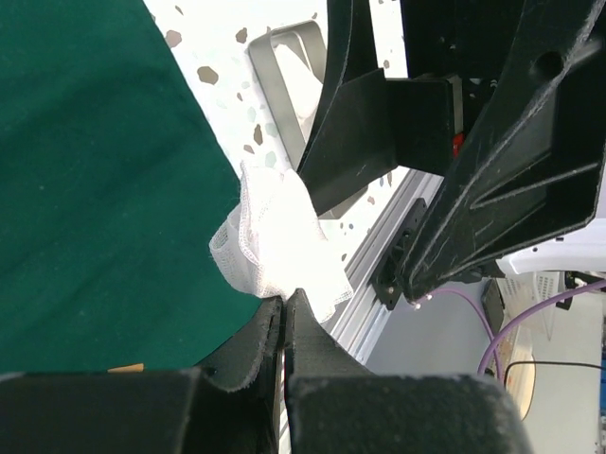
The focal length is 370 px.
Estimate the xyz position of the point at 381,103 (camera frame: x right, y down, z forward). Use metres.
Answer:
(0.037, -0.066, 0.191)

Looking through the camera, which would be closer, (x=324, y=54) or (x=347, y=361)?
(x=347, y=361)

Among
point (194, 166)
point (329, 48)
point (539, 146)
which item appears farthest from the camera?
point (194, 166)

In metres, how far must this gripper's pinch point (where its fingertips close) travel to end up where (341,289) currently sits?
0.026

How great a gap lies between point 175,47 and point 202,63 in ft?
0.082

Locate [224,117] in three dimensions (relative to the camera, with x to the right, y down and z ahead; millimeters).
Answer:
(-76, -101, 330)

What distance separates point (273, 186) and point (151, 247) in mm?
179

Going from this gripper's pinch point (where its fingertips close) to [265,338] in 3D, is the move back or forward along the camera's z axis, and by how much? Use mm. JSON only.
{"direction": "back", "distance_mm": 56}

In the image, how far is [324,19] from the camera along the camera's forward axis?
17.24 inches

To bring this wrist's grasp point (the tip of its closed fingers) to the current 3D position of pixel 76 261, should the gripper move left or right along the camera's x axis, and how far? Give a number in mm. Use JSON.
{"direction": "left", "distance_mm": 143}

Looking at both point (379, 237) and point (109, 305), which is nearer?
point (109, 305)

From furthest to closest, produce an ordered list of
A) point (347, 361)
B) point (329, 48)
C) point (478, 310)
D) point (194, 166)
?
point (478, 310) > point (194, 166) > point (329, 48) > point (347, 361)

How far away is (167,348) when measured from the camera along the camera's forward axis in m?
0.284

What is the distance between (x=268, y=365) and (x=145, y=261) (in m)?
0.225

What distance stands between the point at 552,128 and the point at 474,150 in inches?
1.51

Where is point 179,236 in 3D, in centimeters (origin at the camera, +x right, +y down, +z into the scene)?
(-10.3, 0.5, 29.2)

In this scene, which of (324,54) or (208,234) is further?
(324,54)

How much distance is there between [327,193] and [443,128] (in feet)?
0.211

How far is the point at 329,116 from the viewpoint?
0.176 metres

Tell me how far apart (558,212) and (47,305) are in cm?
27.6

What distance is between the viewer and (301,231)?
0.143 meters

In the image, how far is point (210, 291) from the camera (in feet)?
1.029

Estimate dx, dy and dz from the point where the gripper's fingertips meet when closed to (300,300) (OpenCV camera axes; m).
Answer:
(0.005, -0.001, -0.023)

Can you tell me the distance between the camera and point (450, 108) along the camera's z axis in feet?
0.548

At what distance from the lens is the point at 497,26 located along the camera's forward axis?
0.139 meters

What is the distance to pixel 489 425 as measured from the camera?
3.1 centimetres

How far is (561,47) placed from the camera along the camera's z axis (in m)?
0.103
